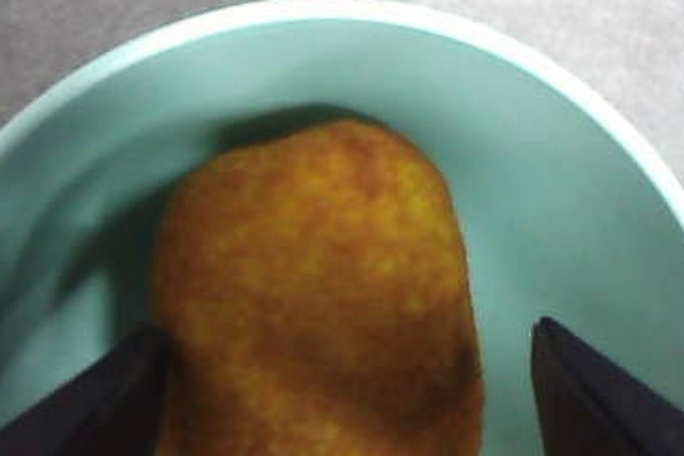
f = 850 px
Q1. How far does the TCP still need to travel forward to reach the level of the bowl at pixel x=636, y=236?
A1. ~1.4 centimeters

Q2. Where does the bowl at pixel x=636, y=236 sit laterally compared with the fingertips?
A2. right by 4.3 centimeters

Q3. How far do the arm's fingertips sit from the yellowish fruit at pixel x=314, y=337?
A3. ~0.9 centimeters

